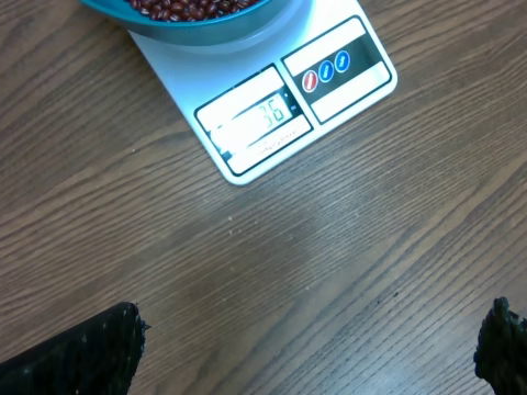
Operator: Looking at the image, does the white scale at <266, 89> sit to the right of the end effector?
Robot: No.
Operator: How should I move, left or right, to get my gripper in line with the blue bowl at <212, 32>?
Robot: Left.
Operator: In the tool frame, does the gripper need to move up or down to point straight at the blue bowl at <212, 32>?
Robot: Up.
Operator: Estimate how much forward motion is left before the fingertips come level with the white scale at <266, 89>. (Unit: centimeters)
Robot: 19.5cm.
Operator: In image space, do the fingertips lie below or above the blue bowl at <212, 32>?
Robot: Below.
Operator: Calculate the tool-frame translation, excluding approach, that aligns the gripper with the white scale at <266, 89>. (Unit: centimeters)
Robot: 3.6cm to the left and 3.0cm up.
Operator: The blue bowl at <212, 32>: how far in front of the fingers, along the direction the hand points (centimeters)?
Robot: 15.3cm.
